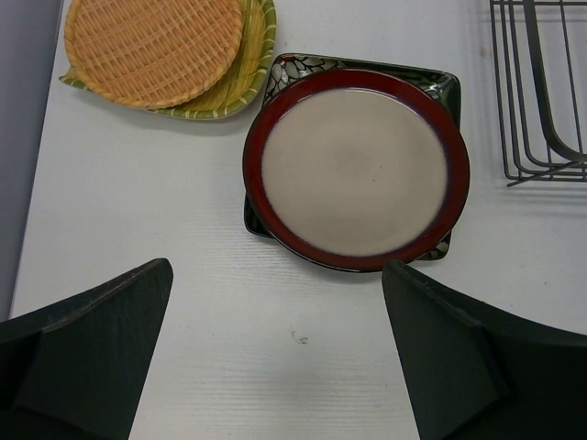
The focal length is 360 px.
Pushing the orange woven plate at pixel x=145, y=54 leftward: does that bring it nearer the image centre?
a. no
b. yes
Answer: a
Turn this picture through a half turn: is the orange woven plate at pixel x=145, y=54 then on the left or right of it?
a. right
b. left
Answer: a
